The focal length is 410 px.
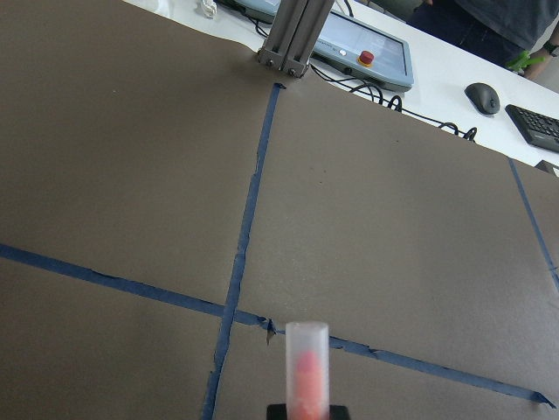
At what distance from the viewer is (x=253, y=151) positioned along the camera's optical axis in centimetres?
45.7

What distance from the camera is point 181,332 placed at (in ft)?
0.993

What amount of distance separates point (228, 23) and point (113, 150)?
549 mm

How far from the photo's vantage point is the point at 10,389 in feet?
0.801

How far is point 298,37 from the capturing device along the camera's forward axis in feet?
1.754

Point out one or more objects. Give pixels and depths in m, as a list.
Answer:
- orange pen (307,371): 0.147 m

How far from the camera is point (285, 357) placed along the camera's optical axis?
31.9 cm

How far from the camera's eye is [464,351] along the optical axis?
38.6 centimetres

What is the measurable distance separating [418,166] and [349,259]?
0.728 feet

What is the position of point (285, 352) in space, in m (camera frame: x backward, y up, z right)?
(-0.321, -0.111, 0.005)

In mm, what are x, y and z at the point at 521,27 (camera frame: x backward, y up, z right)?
(-1225, 559, 734)

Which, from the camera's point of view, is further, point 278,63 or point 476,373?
point 278,63

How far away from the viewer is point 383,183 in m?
0.505

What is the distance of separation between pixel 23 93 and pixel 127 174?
5.34 inches

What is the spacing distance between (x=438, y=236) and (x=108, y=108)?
0.394 meters

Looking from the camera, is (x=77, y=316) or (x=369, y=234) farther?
(x=369, y=234)

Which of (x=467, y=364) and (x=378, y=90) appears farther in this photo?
(x=378, y=90)

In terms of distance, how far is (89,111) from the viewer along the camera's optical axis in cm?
40.8
